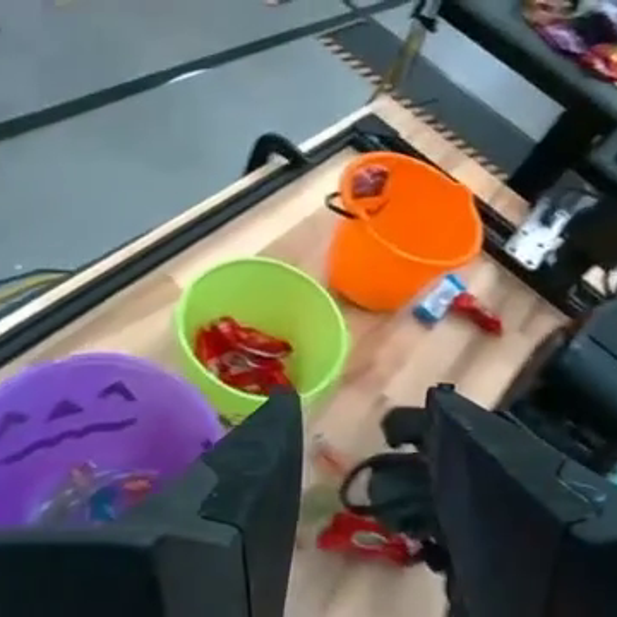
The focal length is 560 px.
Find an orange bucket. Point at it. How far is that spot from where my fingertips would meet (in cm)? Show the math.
Where the fingertips would meet: at (366, 411), depth ≈ 11.0 cm
Orange bucket: at (391, 254), depth ≈ 56.0 cm
Ahead = object depth - fingertip depth = 56.0 - 11.0 = 45.0 cm
Right of the fingertips ≈ 6.7 cm
Down from the fingertips ≈ -7.9 cm
Straight-line distance = √(ahead² + right² + down²) = √(45.0² + 6.7² + (-7.9)²) = 46.2 cm
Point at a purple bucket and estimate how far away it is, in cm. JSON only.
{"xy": [95, 408], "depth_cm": 42.9}
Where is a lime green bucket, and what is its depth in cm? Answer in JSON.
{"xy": [254, 290], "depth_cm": 53.5}
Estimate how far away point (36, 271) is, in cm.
148.9
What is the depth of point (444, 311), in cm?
71.9
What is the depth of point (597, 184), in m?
1.004
